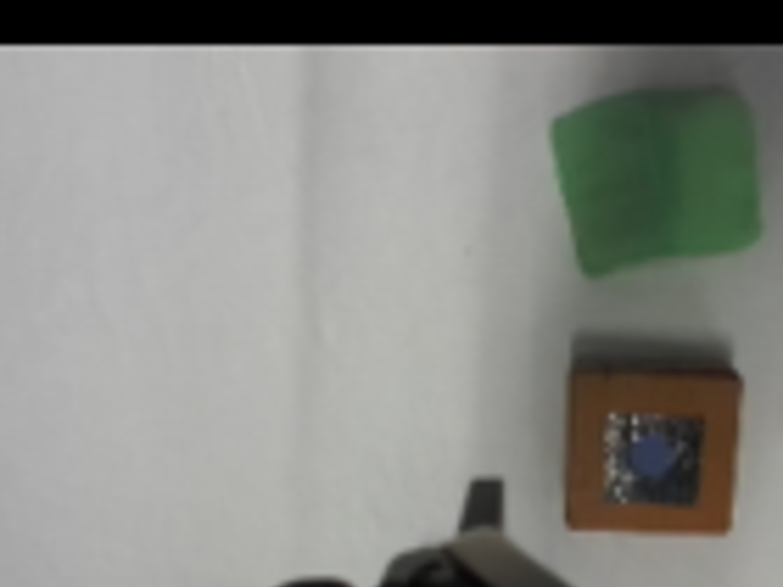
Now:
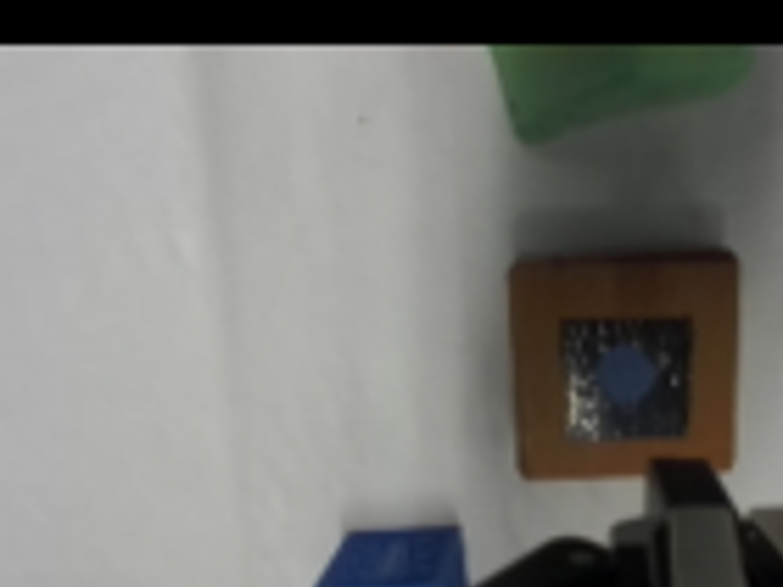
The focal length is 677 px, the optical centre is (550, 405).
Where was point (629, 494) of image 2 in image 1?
[650, 546]
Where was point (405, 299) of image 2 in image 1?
[487, 383]
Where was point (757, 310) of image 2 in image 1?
[756, 412]
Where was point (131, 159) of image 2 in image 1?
[298, 269]
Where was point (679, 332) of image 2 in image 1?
[694, 427]
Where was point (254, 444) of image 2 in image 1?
[360, 484]
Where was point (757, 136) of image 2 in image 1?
[762, 285]
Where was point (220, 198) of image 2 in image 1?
[359, 301]
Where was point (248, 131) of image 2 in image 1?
[386, 255]
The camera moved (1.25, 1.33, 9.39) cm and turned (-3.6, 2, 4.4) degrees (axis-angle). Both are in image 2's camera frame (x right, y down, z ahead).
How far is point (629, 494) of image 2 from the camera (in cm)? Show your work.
Same point in image 1: (650, 546)
Lens distortion: small
With the camera's turn undone = (650, 546) rotated by (3.6, -2, -4.4) degrees = (634, 495)
Parallax in x = 634 - 629 = 5 px, too small to triangulate
Depth ≈ 32.9 cm
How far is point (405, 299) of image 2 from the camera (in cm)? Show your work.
Same point in image 1: (487, 383)
Lens distortion: small
With the camera's turn undone = (487, 383) rotated by (3.6, -2, -4.4) degrees = (460, 346)
Parallax in x = 460 - 405 = 55 px
Pixels from centre = 460 - 550 = -90 px
Depth = (focal length · move right - pixels from centre · move ahead) / parallax = (677 · 1.25 - (-90) · 9.39) / 55 = (846.25 - (-845.1)) / 55 = 1691.35 / 55 = 30.8 cm
